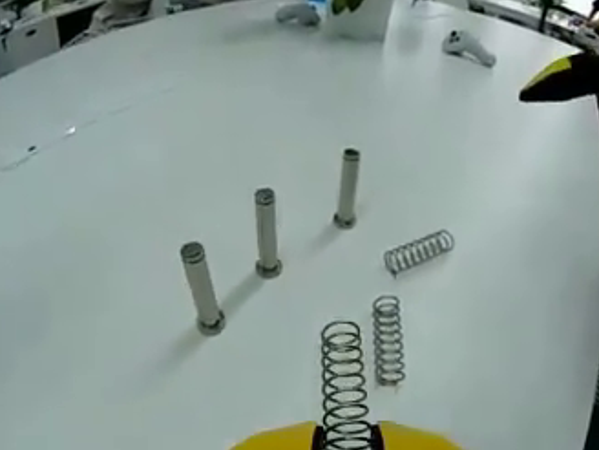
What's the distance from my viewpoint to pixel (88, 308)? Round it.
Pixel (88, 308) sits about 22cm away.
Which is closer: pixel (444, 72), pixel (103, 57)?
Looks like pixel (444, 72).
How far away does pixel (168, 101) sit from the point where this was shot? Round it.
Somewhere near 47cm.
Nearer to camera: pixel (108, 53), or pixel (245, 216)?
Pixel (245, 216), I think.
